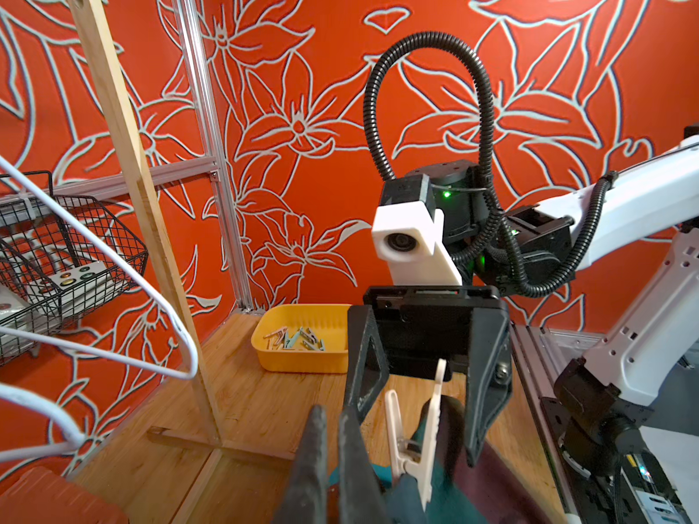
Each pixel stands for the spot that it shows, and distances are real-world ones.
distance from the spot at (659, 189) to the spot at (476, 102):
384 mm.
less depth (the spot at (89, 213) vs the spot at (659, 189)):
The spot at (659, 189).
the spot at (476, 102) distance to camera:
577 mm.
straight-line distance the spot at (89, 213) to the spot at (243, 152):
373 mm.
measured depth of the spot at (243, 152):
745 mm.
